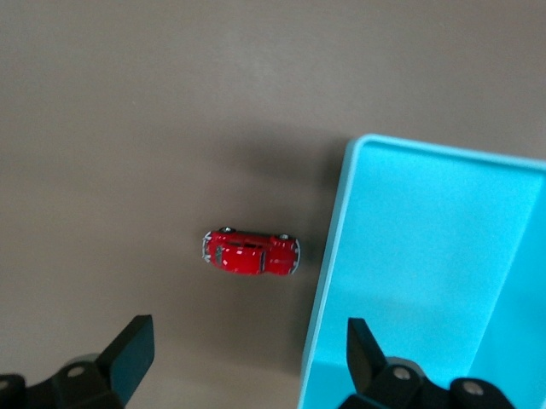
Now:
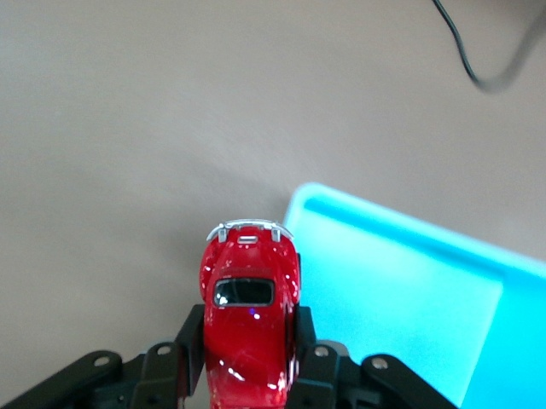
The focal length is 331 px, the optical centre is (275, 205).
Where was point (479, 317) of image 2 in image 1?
[521, 210]
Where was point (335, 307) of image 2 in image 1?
[394, 220]
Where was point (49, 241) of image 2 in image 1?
[160, 208]
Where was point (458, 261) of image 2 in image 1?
[500, 166]
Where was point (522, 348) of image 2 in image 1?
out of view
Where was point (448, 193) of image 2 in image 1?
[489, 107]
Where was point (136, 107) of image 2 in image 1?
[199, 85]
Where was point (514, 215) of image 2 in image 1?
out of view
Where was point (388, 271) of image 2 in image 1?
[437, 185]
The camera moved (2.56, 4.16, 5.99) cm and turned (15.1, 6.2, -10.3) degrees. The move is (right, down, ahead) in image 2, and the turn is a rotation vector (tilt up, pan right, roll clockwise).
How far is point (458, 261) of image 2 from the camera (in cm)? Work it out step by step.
Match in image 1: (500, 166)
Lens distortion: small
Corrected for the turn = (500, 166) rotated by (-15.1, -6.2, 10.3) degrees = (450, 289)
Shift in y = 289 - 261 = 28 px
Pixels from centre = 289 - 205 = 84 px
Depth = (focal length * move down - pixels from centre * move ahead) / shift = (331 * 4.16 - 84 * 5.99) / 28 = (1376.96 - 503.16) / 28 = 873.8 / 28 = 31.2 cm
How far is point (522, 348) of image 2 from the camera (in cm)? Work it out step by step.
Match in image 1: out of view, so can't triangulate
Estimated depth ~ 27.6 cm
